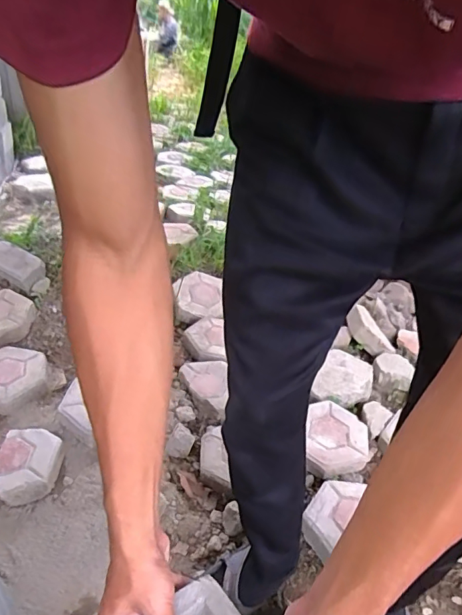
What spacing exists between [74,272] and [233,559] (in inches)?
27.33

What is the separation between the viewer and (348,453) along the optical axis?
1087mm

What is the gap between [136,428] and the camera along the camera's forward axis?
14.31 inches

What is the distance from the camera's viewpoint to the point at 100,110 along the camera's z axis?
27.1cm

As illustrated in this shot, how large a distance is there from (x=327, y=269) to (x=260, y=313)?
0.081 meters

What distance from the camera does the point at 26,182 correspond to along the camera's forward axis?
2138 millimetres

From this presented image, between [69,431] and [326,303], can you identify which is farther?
[69,431]

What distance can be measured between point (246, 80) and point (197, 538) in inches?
31.64

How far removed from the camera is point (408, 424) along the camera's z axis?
1.070 feet

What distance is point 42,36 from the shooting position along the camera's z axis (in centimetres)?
24.1

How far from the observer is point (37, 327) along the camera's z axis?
4.551 feet

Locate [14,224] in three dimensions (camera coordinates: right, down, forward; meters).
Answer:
(-0.856, -0.308, 1.871)

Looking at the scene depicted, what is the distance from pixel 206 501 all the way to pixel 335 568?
691mm

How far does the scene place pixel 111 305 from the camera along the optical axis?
0.346 meters

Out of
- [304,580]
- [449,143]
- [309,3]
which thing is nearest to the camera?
[309,3]

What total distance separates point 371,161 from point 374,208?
43mm

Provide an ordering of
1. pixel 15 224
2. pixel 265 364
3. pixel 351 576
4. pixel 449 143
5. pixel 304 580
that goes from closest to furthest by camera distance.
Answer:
pixel 351 576
pixel 449 143
pixel 265 364
pixel 304 580
pixel 15 224

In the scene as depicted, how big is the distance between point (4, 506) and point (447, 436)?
939 millimetres

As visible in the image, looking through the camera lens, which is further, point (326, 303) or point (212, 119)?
point (212, 119)

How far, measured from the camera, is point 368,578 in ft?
0.994

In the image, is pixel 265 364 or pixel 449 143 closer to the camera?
pixel 449 143

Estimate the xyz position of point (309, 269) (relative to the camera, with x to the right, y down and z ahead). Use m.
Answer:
(0.080, -0.034, 0.494)

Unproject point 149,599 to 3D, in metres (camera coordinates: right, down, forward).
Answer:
(-0.073, 0.259, 0.364)
